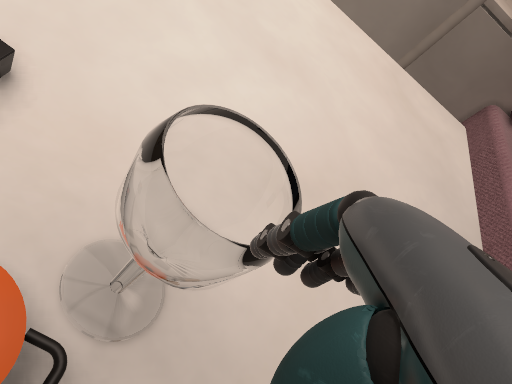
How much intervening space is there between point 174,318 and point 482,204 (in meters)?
1.776

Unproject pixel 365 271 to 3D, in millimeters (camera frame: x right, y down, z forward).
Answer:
(29, 21, 109)

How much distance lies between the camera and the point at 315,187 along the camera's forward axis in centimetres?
69.3

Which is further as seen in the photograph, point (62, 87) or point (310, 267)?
point (62, 87)

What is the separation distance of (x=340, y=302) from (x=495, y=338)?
54.3 centimetres

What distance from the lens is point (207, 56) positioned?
27.41 inches

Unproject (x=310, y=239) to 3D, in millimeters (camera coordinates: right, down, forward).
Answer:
(22, 19, 164)

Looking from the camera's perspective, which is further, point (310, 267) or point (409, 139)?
point (409, 139)

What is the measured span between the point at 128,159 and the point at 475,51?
214.3 centimetres

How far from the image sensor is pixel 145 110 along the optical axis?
21.91 inches

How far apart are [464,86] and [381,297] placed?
8.078 feet

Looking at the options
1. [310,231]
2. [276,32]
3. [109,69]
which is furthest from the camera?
[276,32]

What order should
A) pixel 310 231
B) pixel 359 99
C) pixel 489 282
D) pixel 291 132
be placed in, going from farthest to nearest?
pixel 359 99 > pixel 291 132 > pixel 310 231 > pixel 489 282

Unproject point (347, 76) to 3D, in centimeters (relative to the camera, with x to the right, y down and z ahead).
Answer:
(21.9, -27.6, 97.9)

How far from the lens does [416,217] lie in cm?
11.6

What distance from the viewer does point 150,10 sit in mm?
667

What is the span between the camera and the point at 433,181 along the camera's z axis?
0.972 metres

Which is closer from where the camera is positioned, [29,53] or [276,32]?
[29,53]

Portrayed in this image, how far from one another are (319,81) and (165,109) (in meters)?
0.423

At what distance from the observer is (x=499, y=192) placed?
179.0cm

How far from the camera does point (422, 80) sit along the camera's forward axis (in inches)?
89.02

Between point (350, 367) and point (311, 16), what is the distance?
1.059 m

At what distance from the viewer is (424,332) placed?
0.082 meters
